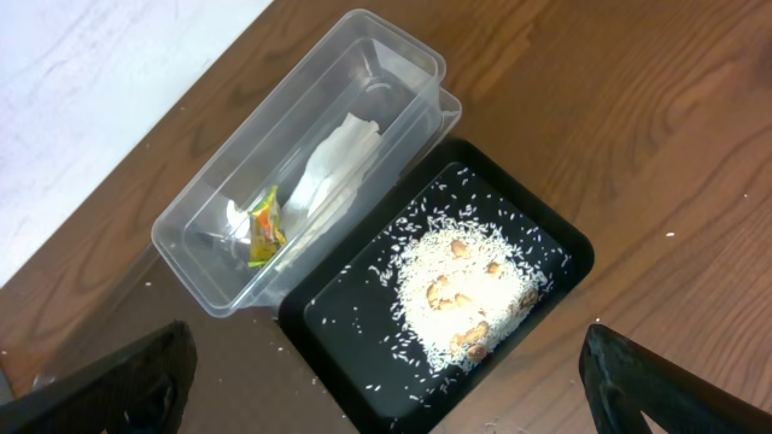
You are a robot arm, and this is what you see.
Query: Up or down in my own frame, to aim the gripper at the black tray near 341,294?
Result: down
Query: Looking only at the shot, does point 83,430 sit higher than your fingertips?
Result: no
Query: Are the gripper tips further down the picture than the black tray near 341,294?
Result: yes
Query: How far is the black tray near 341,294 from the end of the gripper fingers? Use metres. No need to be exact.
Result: around 0.34m
